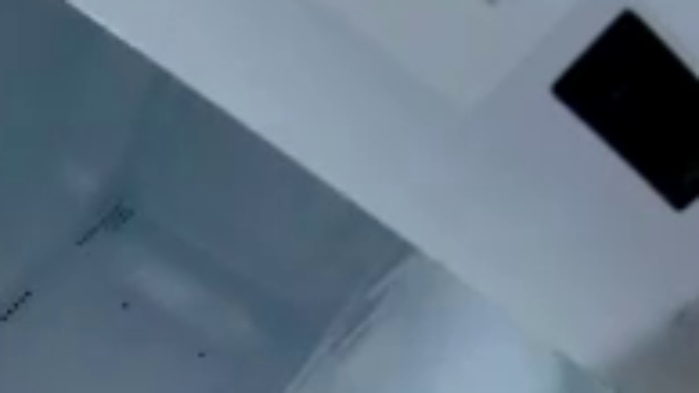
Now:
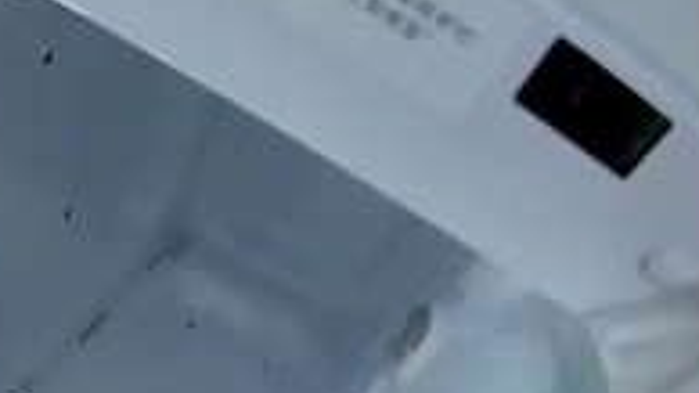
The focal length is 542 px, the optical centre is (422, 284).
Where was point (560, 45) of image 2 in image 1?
[625, 20]
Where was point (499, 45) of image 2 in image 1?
[540, 10]
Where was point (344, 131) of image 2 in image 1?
[305, 112]
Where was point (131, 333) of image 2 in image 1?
[60, 313]
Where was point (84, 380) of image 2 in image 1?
[5, 363]
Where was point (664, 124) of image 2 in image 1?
out of view
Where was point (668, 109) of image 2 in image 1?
out of view
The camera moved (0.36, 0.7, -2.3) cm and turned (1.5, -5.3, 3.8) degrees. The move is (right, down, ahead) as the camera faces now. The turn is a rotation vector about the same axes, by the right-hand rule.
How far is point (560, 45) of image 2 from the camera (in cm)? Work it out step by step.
Same point in image 1: (625, 20)
Lens distortion: too large to triangulate
Estimated depth ≈ 7.0 cm
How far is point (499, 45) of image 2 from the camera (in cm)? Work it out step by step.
Same point in image 1: (540, 10)
Lens distortion: too large to triangulate
Estimated depth ≈ 7.2 cm
